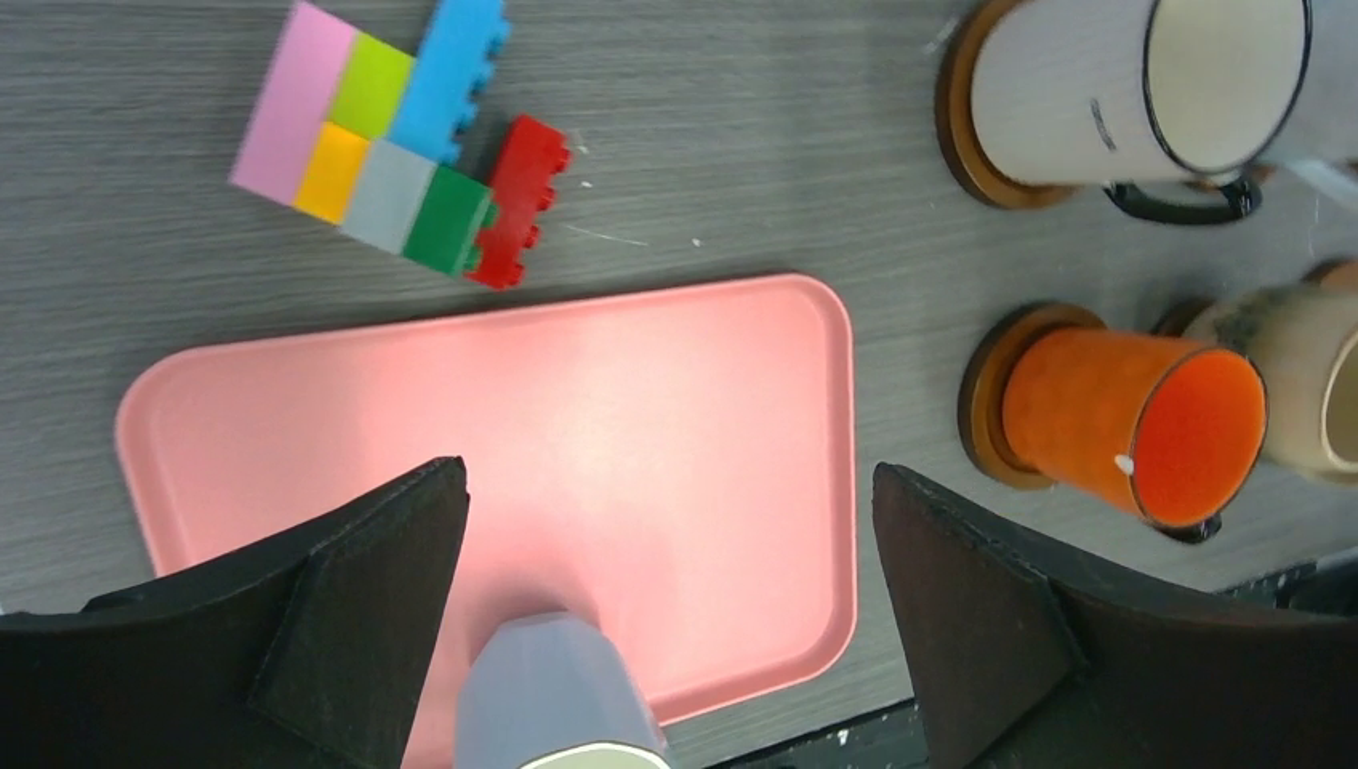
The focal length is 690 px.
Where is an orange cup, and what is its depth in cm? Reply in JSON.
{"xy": [1134, 409], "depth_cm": 30.4}
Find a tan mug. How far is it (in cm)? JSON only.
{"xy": [1289, 324], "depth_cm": 35.4}
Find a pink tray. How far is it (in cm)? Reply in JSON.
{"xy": [642, 412], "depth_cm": 32.5}
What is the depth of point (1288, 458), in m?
0.364
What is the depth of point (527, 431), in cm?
31.0
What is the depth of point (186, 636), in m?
0.065
